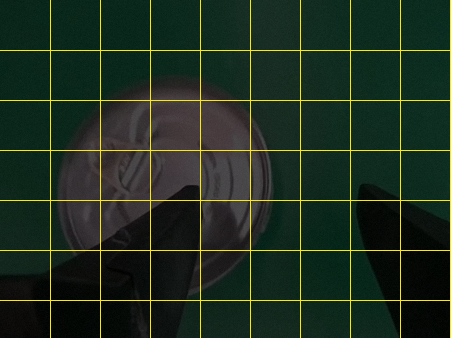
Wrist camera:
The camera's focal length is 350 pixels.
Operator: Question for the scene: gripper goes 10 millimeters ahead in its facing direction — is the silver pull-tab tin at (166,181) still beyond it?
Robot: yes
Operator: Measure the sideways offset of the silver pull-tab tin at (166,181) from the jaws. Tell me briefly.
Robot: Looks like 47 millimeters left.
